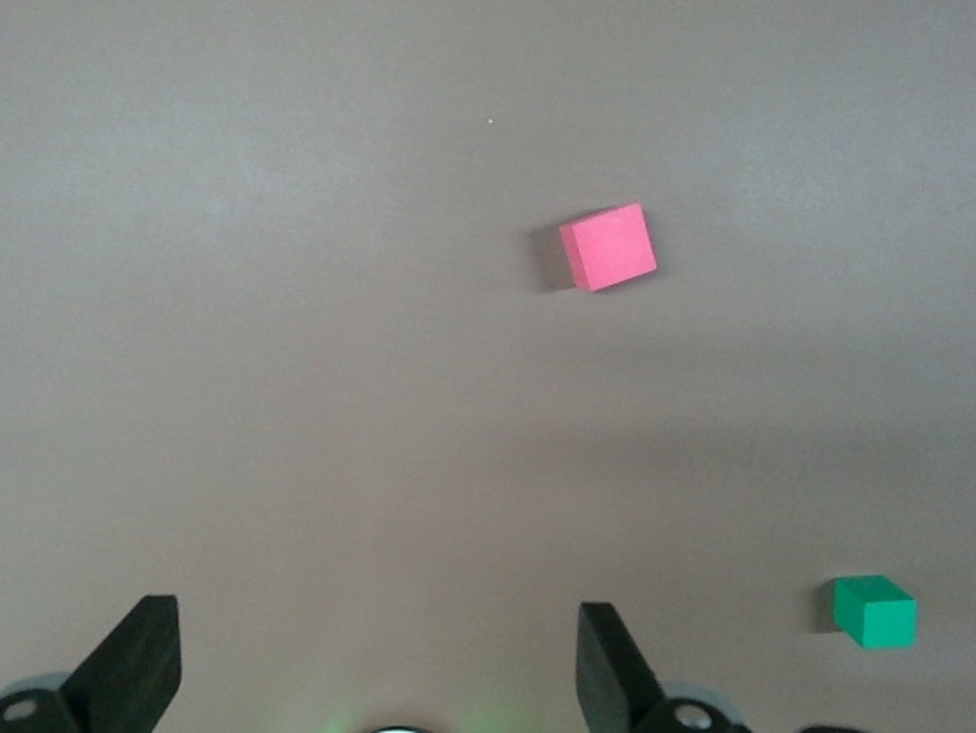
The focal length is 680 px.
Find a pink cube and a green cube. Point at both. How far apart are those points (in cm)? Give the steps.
Pink cube: pixel (609, 249), depth ≈ 57.3 cm
Green cube: pixel (873, 611), depth ≈ 64.3 cm
Difference in the image plane ≈ 43.0 cm
Depth difference = 64.3 - 57.3 = 7.0 cm
Straight-line distance = √(difference in the image plane² + depth difference²) = √(43.0² + 7.0²) = 43.6 cm
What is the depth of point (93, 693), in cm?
11.4
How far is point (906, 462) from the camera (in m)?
0.666
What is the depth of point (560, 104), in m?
0.606
